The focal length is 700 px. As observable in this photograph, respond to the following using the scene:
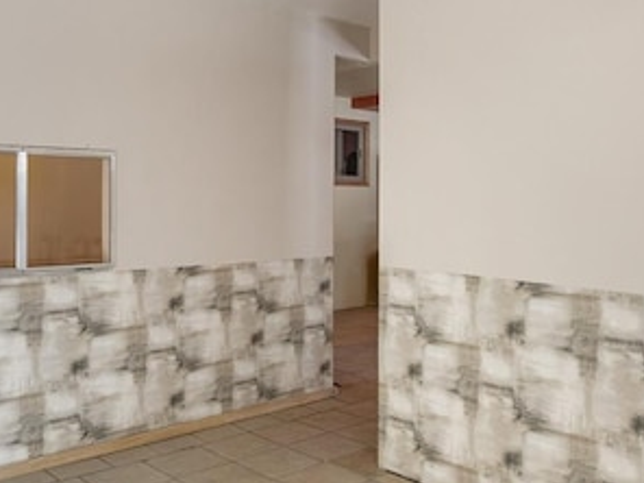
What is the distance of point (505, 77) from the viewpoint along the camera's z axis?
329 cm

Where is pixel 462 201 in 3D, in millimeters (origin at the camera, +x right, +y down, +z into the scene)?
(689, -198, 3479)

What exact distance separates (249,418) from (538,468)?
2.16 meters

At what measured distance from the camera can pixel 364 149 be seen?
976cm

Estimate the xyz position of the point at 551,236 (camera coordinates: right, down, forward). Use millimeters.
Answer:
(1015, -24, 3139)

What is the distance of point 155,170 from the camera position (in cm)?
437

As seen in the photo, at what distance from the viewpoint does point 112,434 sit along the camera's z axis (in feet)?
13.6

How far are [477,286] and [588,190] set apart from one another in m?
0.70

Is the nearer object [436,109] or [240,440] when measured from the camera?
[436,109]

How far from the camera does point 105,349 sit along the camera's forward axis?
4104 millimetres

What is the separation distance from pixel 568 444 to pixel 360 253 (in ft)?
21.7

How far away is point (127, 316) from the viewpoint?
420cm

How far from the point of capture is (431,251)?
3.62 metres

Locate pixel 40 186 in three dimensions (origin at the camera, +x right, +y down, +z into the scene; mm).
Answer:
(-1566, -308, 3872)

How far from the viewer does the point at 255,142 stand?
4905 mm

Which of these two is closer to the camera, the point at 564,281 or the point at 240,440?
the point at 564,281

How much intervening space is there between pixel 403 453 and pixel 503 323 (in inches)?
38.7

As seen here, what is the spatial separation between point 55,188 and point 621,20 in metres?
2.98

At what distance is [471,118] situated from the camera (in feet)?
11.3

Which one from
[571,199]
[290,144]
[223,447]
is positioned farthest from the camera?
[290,144]

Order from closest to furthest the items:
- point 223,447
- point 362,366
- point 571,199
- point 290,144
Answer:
point 571,199, point 223,447, point 290,144, point 362,366

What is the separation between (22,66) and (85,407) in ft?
6.38
